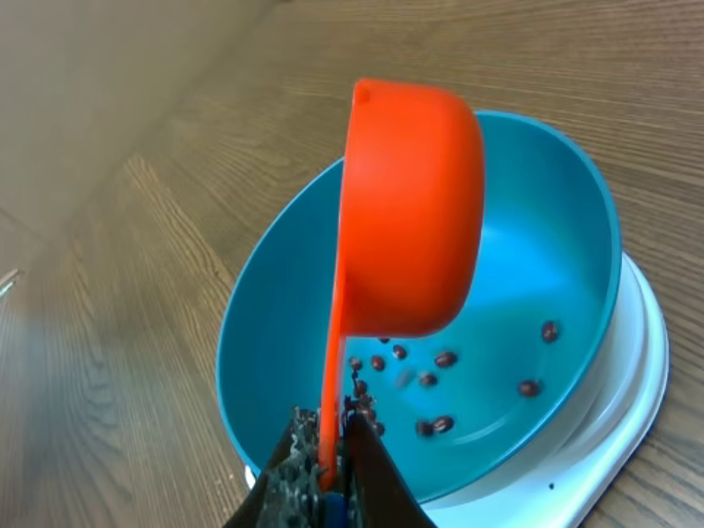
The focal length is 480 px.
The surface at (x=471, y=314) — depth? It's 24 centimetres away.
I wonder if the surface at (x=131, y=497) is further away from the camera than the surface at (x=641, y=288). Yes.
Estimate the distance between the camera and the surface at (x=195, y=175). 63 centimetres, roughly.
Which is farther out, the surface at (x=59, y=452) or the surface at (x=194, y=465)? The surface at (x=59, y=452) is the farther one.
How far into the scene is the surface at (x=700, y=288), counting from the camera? 22 centimetres.
